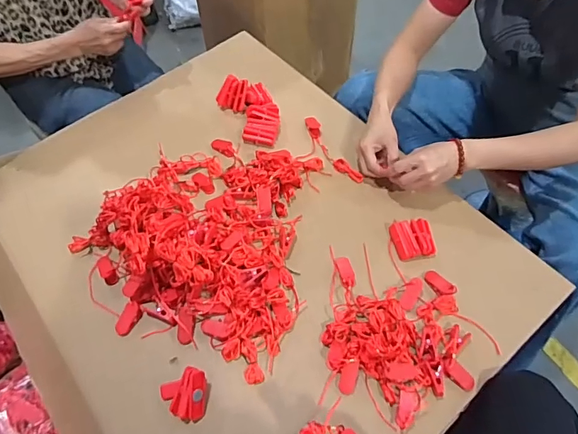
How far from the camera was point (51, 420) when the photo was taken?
0.69 m

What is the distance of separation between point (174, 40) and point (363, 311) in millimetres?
1495

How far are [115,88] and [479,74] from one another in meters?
0.83

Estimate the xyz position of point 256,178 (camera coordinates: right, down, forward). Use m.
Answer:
(-0.056, -0.066, 0.755)

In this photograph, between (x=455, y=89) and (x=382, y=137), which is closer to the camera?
(x=382, y=137)

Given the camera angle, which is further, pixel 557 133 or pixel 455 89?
pixel 455 89

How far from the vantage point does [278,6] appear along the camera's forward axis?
1.05 meters

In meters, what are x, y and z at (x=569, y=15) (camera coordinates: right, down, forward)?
(0.428, -0.308, 0.678)

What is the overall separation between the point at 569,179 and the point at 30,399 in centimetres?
97.7

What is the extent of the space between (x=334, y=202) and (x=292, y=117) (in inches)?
8.25

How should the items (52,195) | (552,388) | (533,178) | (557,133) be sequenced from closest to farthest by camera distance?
(552,388) → (557,133) → (52,195) → (533,178)

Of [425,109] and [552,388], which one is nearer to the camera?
[552,388]

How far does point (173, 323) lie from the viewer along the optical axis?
2.111 ft

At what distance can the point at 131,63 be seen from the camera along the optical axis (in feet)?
3.39

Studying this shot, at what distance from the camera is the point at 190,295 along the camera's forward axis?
656mm

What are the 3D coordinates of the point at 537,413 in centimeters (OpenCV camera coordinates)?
(32.1, 25.3, 57.2)

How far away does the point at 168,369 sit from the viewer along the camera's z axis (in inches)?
24.30

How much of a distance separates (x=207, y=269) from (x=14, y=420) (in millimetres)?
386

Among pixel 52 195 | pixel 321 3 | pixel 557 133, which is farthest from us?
pixel 321 3

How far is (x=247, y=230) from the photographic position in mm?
713

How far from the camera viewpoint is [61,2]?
964 millimetres

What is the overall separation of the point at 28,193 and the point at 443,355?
2.349 feet

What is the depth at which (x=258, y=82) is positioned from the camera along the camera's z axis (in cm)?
90.4
